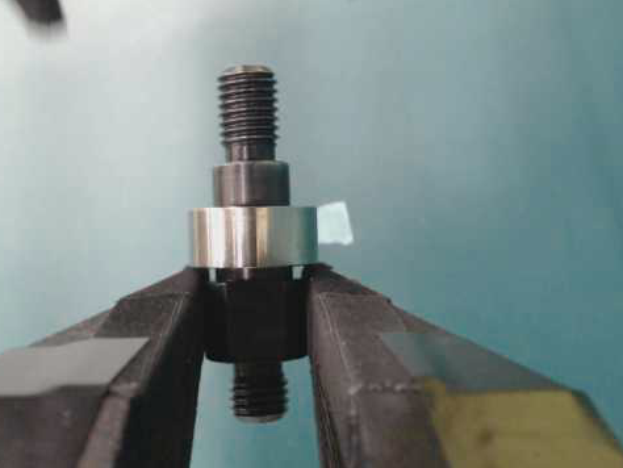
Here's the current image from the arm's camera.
> Checking: how far is the spot at pixel column 327, row 26 from the washer at pixel column 253, row 234 (cm)? Return JSON.
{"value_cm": 11.2}
> Based on this photo, what's the distance between the spot at pixel column 429, row 193 and the shaft at pixel column 249, row 146 (cm)? Return JSON.
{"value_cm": 8.7}
> Determine whether the spot at pixel column 327, row 26 is positioned farther from the camera than the washer at pixel column 253, row 234. Return JSON.
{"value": true}
